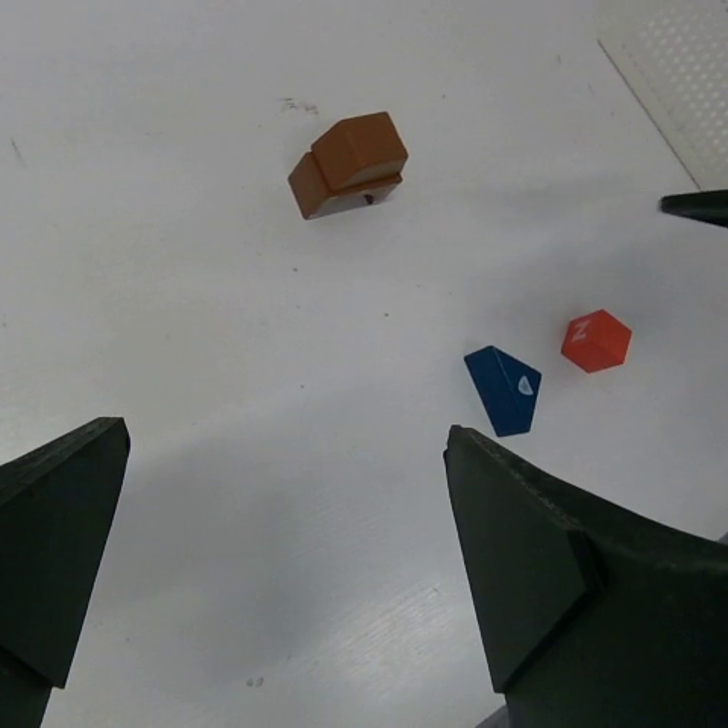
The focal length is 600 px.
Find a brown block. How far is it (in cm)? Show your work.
Position in the image: (361, 150)
Endpoints: (317, 163), (398, 138)
Apparent size = √((398 - 317)² + (163 - 138)²) = 85 px
True size ≈ 4.8 cm
Depth = focal length · true size / apparent size = 600 · 4.8 / 85 = 33.9 cm
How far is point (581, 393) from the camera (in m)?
0.42
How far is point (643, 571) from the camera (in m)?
0.06
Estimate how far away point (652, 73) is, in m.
0.51
